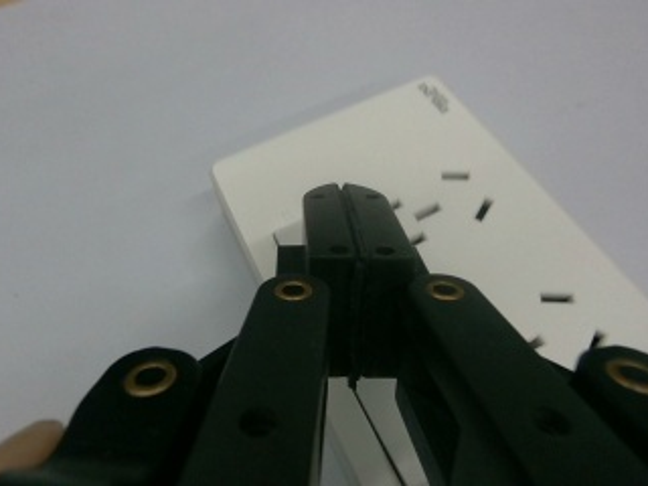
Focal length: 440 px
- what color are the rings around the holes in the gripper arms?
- They're a brassy gold color.
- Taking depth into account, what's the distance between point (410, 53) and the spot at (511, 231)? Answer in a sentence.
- My estimate is 11.2 cm.
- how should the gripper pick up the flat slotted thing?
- Grip opposite edges, avoid the slots
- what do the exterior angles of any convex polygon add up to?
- 360 degrees
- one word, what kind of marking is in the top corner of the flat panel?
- Logo
